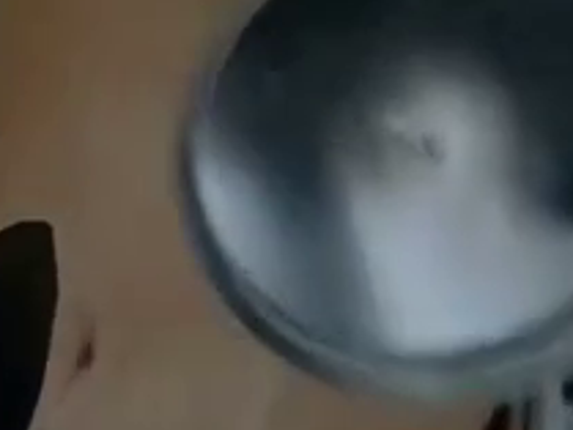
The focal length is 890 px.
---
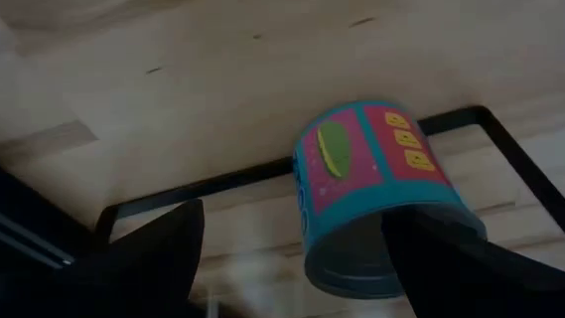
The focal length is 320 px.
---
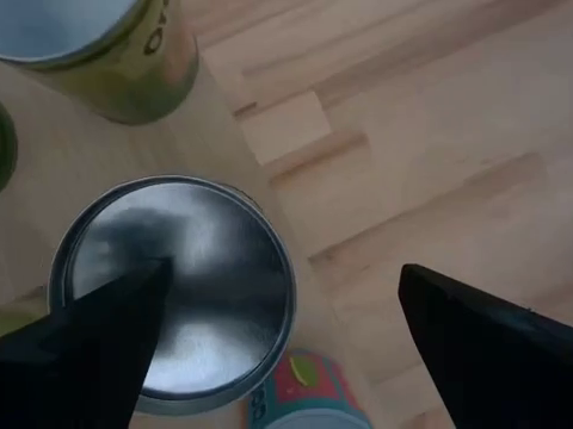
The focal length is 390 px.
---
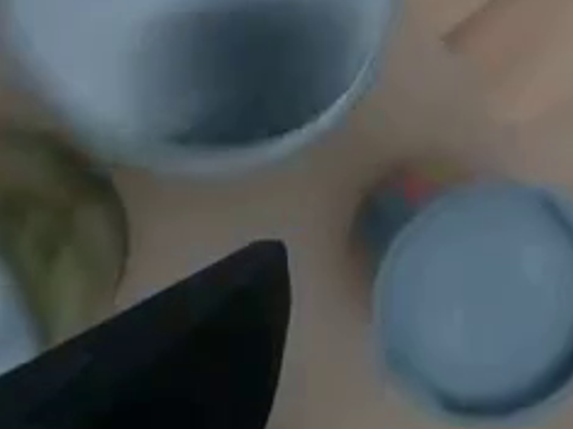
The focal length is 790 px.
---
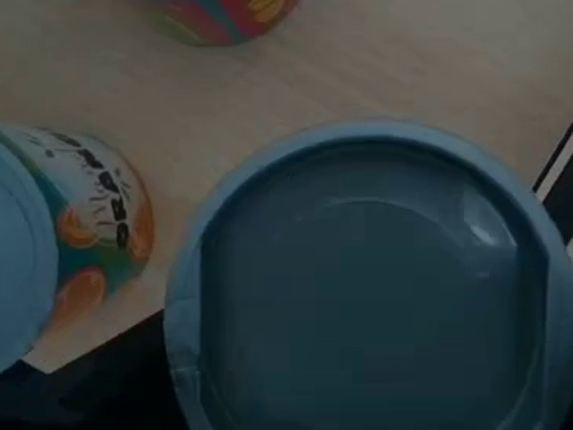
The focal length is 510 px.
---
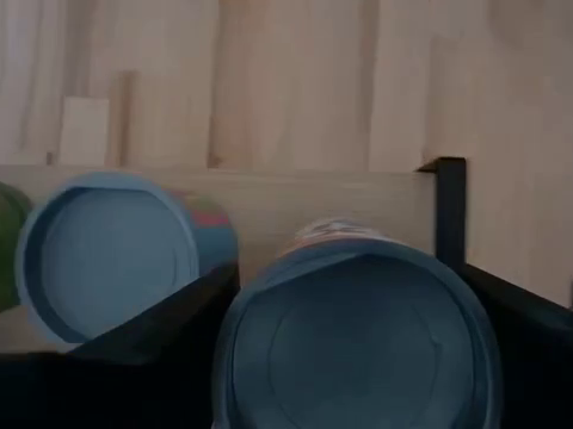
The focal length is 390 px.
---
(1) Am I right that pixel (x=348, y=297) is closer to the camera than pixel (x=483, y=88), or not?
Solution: Yes
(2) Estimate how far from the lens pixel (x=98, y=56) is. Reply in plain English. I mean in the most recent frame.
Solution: Somewhere near 35.7 cm.
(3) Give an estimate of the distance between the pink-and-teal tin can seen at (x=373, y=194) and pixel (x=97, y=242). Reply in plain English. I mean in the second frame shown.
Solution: About 15.7 cm apart.
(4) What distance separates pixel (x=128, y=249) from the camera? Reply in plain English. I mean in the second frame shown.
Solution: It's 6.7 cm away.
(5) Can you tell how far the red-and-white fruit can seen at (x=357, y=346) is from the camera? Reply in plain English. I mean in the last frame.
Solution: That's 10.3 cm.
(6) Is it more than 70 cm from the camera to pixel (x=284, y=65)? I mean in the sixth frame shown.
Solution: No
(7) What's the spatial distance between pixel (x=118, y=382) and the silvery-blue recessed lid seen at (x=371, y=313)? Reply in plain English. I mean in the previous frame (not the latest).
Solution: About 4.0 cm.
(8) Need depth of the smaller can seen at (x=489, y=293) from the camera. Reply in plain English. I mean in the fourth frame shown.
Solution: It's 19.8 cm away.
